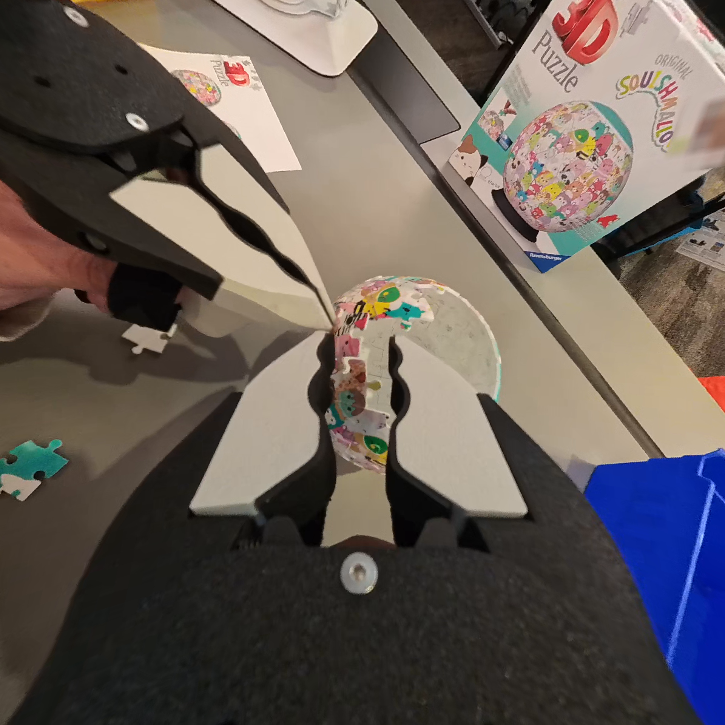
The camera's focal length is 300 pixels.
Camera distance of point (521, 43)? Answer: approximately 142.5 centimetres
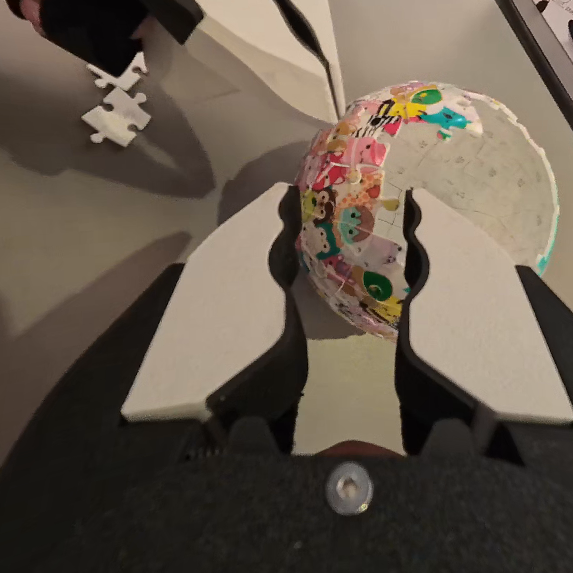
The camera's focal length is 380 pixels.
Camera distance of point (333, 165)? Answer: approximately 14.4 centimetres
